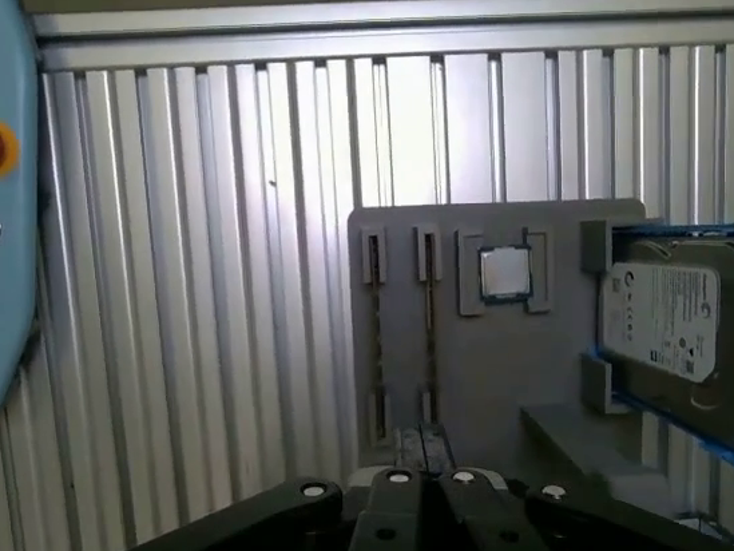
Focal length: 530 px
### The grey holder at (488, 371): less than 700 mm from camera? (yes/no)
Yes

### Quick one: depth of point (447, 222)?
Approx. 358 mm

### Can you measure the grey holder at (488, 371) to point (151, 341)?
Approx. 236 mm

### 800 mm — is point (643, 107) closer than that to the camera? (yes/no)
Yes

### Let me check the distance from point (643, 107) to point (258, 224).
Approx. 278 mm

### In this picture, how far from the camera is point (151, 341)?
Approx. 369 mm

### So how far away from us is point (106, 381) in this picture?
Approx. 371 mm

